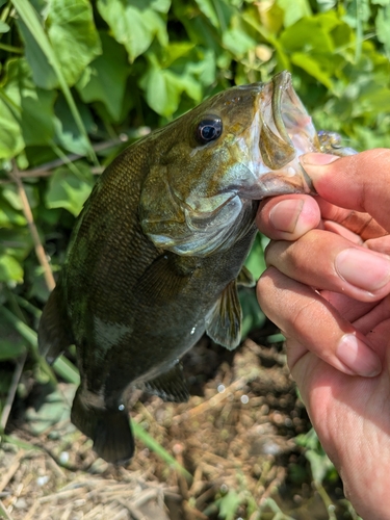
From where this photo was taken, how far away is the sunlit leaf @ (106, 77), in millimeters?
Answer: 382 millimeters
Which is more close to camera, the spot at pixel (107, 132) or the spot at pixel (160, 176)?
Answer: the spot at pixel (160, 176)
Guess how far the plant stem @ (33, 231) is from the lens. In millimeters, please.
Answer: 404 millimeters
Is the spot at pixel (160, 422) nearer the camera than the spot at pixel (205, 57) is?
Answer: nope
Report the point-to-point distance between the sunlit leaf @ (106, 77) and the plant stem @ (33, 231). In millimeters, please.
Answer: 95 millimeters
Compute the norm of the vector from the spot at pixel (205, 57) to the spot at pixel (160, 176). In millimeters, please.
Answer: 142 millimeters
